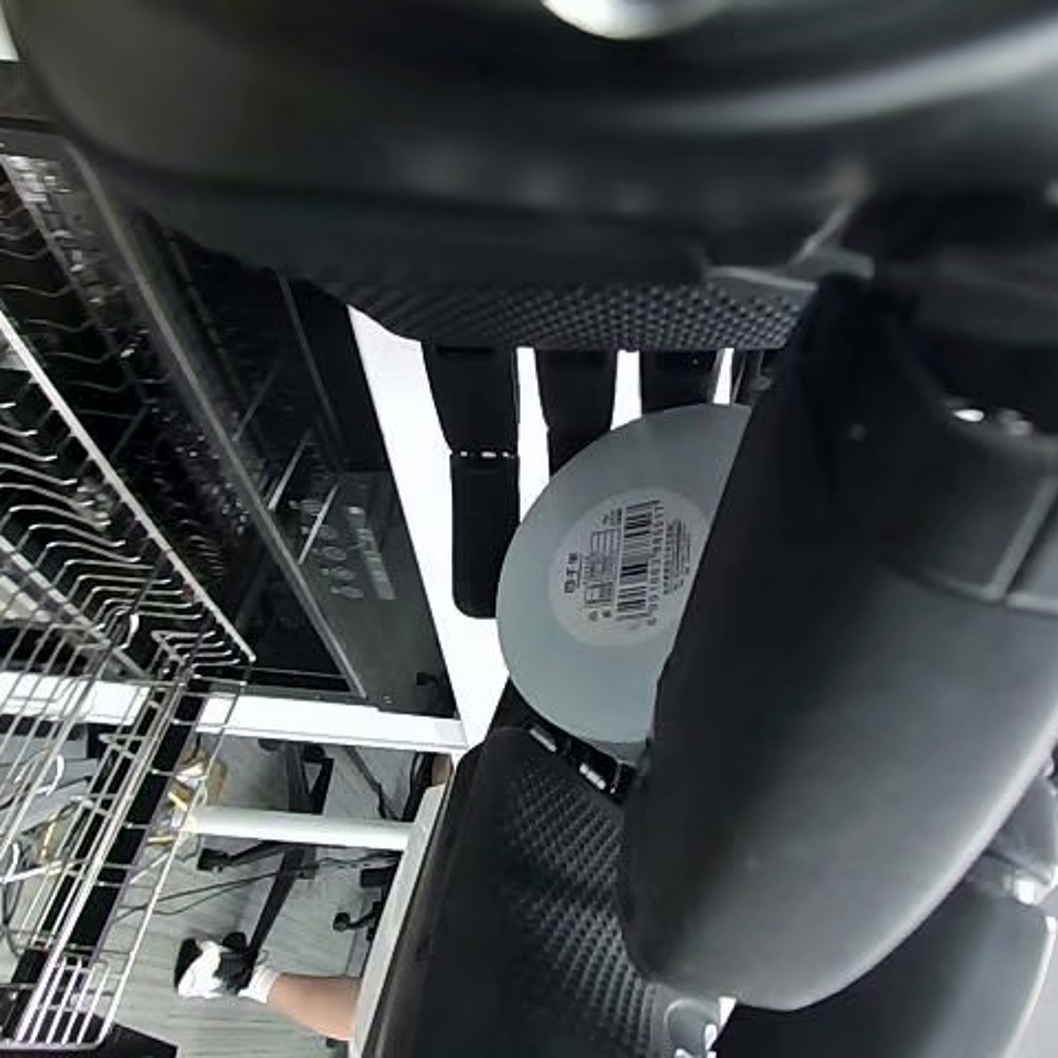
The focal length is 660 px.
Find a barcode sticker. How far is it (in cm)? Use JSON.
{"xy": [624, 563], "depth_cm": 12.1}
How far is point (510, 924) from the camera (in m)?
0.116
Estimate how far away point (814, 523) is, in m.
0.048
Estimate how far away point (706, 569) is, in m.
0.062
